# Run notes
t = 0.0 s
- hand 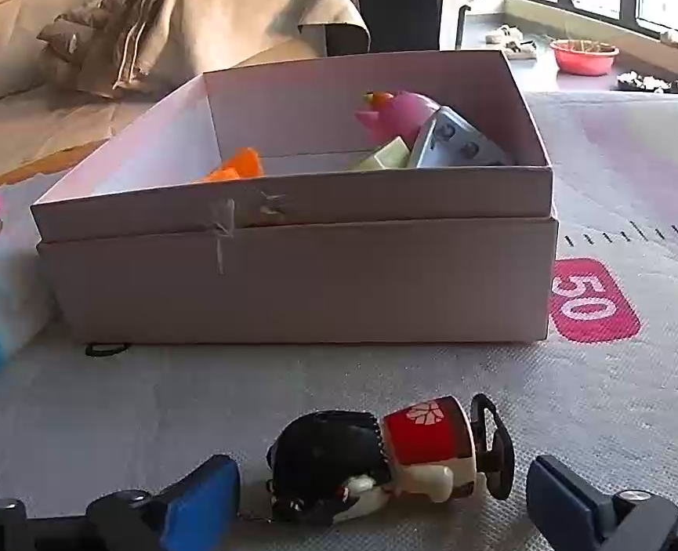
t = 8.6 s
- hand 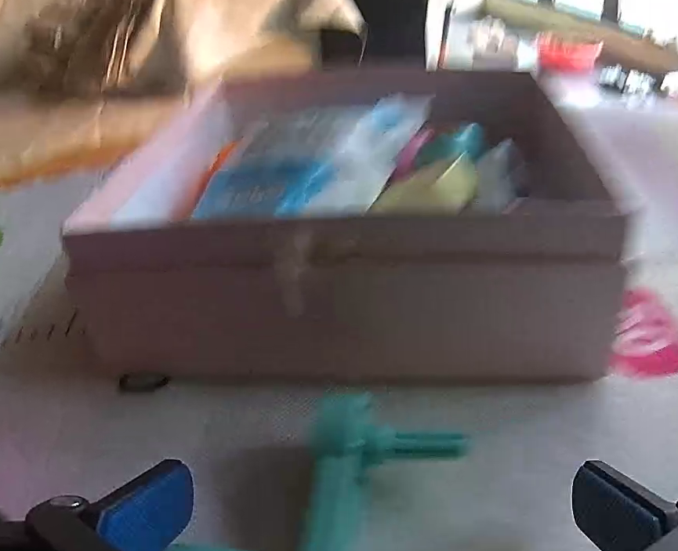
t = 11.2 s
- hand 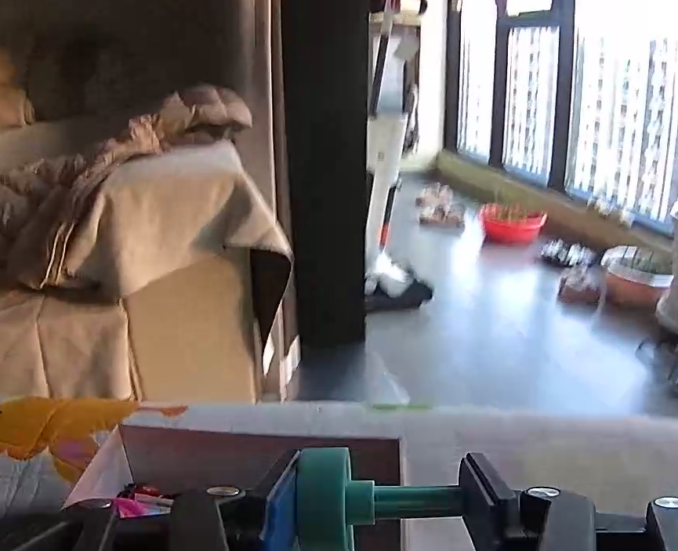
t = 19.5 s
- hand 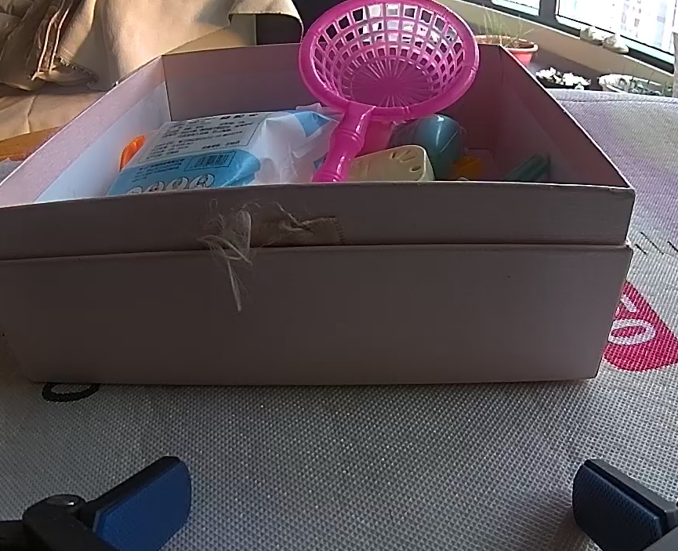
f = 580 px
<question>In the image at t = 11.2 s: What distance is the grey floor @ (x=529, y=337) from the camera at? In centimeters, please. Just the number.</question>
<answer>183.0</answer>
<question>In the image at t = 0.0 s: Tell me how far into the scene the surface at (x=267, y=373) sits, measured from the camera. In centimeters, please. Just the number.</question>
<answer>21.1</answer>
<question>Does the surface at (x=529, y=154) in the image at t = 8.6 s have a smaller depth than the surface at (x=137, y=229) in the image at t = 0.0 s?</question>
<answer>nope</answer>
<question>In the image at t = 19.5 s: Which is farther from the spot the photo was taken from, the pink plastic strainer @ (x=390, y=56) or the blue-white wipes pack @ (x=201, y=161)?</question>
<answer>pink plastic strainer</answer>
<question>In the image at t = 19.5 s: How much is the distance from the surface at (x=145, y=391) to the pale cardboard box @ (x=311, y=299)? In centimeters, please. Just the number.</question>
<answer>6.8</answer>
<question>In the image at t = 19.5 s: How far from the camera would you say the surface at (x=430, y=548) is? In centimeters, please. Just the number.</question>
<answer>13.2</answer>
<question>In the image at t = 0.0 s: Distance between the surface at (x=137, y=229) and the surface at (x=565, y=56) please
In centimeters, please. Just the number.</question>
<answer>276.5</answer>
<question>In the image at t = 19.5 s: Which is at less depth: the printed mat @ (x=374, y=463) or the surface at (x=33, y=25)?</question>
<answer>printed mat @ (x=374, y=463)</answer>
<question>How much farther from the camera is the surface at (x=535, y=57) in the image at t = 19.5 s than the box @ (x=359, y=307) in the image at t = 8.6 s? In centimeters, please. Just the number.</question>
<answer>248.9</answer>
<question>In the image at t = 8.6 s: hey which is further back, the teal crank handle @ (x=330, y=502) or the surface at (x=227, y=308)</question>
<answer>surface at (x=227, y=308)</answer>
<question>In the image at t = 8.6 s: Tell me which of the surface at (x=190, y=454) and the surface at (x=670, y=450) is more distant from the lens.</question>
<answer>surface at (x=190, y=454)</answer>
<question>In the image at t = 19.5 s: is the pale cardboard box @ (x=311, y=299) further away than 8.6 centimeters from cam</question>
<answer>yep</answer>
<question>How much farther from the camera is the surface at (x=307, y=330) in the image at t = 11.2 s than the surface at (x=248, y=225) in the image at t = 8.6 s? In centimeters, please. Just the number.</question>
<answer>146.3</answer>
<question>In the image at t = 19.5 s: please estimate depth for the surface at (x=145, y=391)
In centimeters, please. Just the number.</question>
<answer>18.3</answer>
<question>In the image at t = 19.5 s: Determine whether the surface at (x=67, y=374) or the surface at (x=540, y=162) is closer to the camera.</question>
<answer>surface at (x=67, y=374)</answer>
